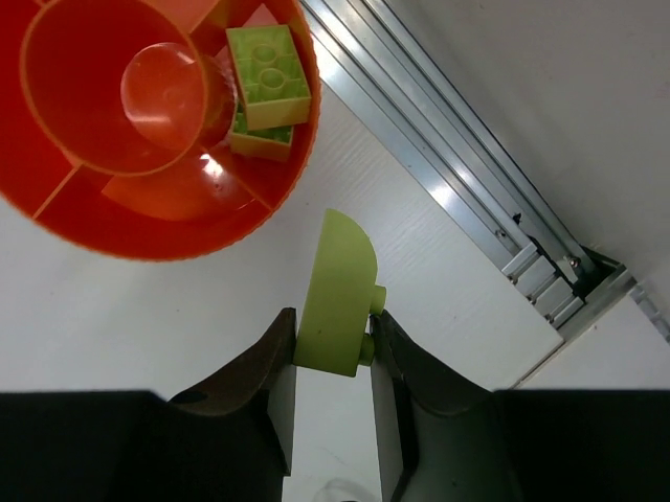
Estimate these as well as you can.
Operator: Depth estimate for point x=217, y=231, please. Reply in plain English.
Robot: 21.3 centimeters, roughly.
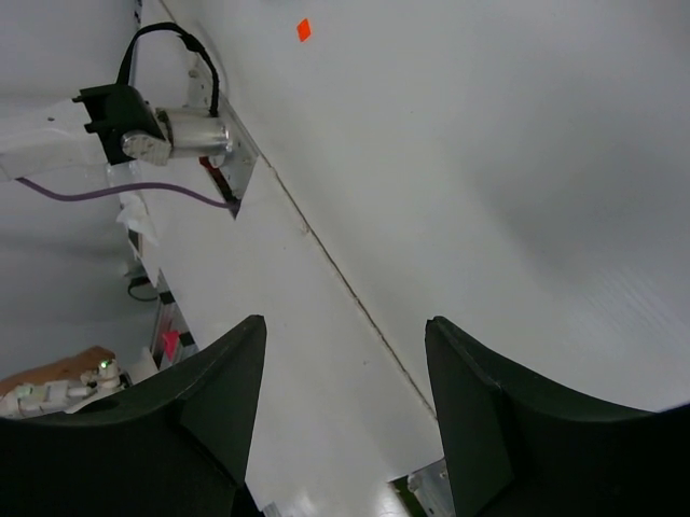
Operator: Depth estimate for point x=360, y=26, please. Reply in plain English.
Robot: 37.3 centimeters, roughly.
